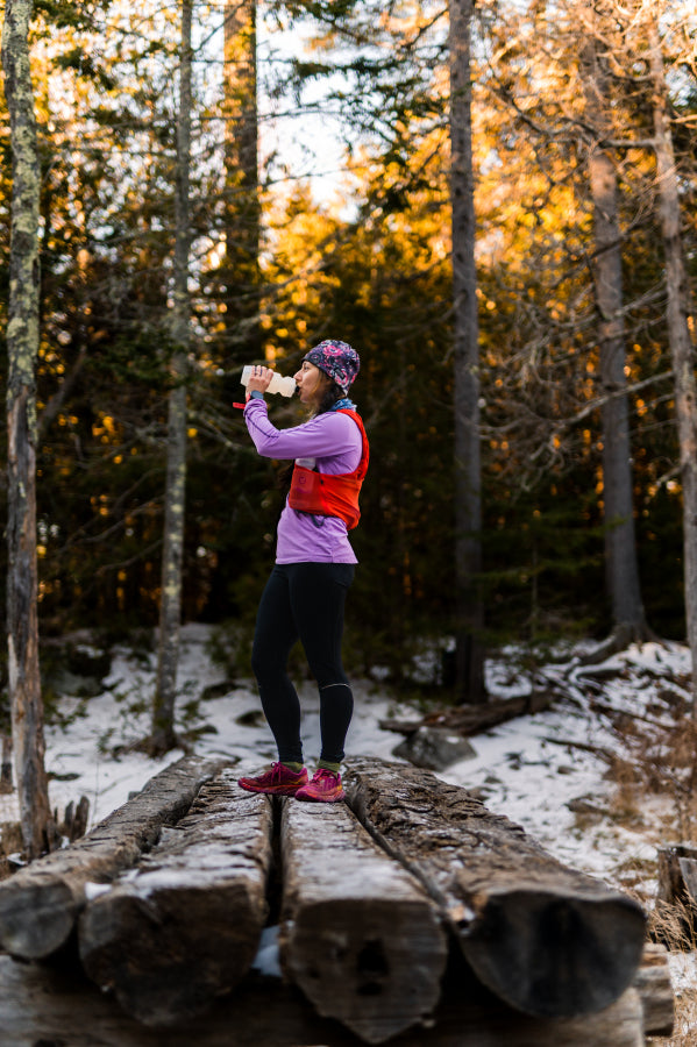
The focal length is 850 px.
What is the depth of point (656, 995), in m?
2.38
